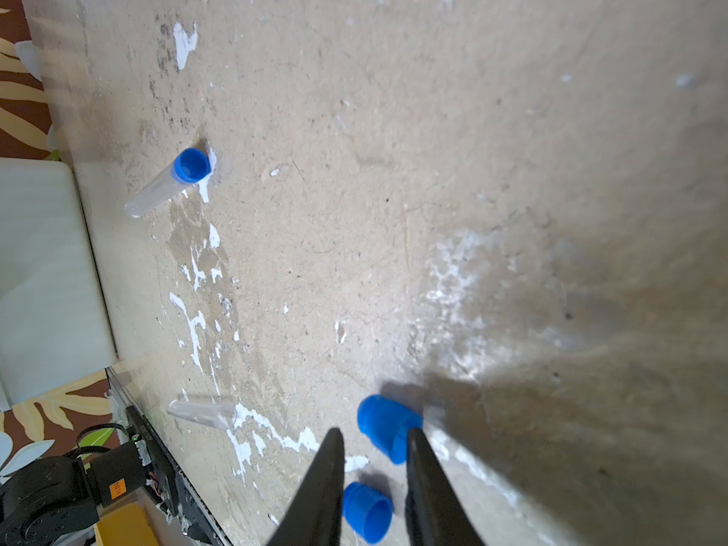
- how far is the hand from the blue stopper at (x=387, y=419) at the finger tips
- The fingertips are 9 millimetres from the blue stopper at (x=387, y=419).
